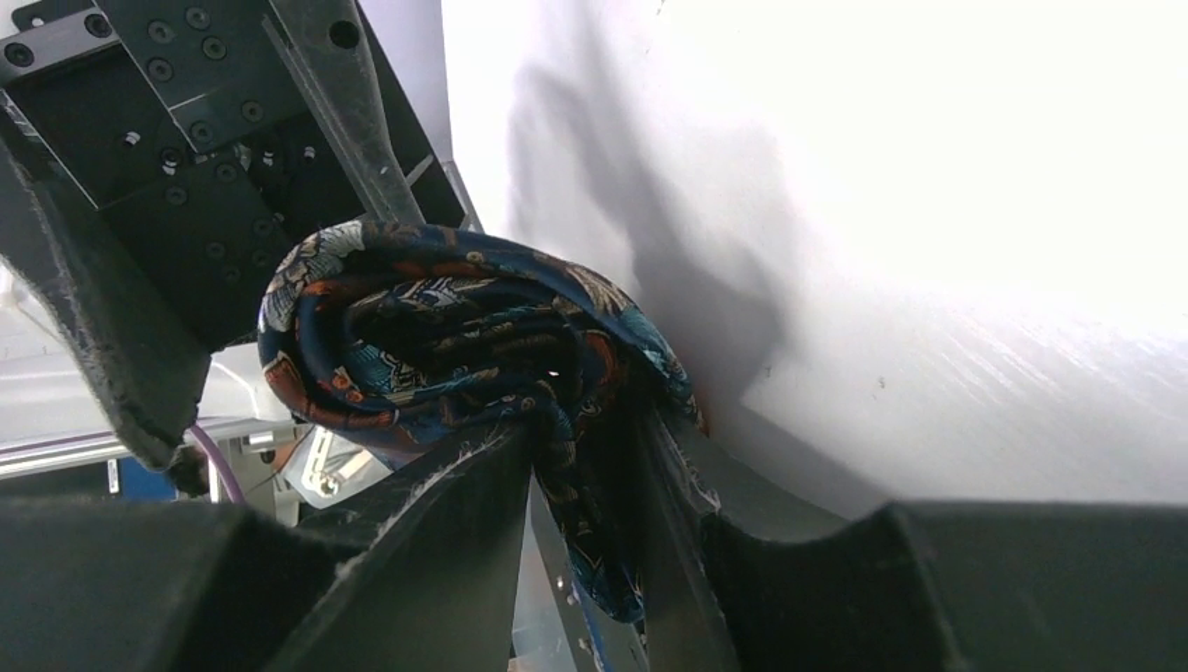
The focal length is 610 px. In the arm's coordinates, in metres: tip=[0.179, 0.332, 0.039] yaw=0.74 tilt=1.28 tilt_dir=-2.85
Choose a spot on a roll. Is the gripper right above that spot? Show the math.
Roll: at (450, 338)
Spot straight below the gripper: (704, 386)
Offset right in the image ≈ 0.004 m
Offset up in the image ≈ 0.026 m
Image right, in the arm's axes = (cos(yaw), sin(yaw)) = (cos(0.74), sin(0.74)) = (0.738, 0.674)
Image up, in the arm's axes = (-sin(yaw), cos(yaw)) = (-0.674, 0.738)
Move = offset right * image right + offset up * image up = 0.004 * (0.738, 0.674) + 0.026 * (-0.674, 0.738) = (-0.015, 0.022) m
New position = tip + move = (0.179, 0.332) + (-0.015, 0.022) = (0.164, 0.354) m
Length of the move = sqrt((-0.015)^2 + 0.022^2) = 0.027 m
Lined up (within 0.02 m)? 0.027 >= 0.02, so no
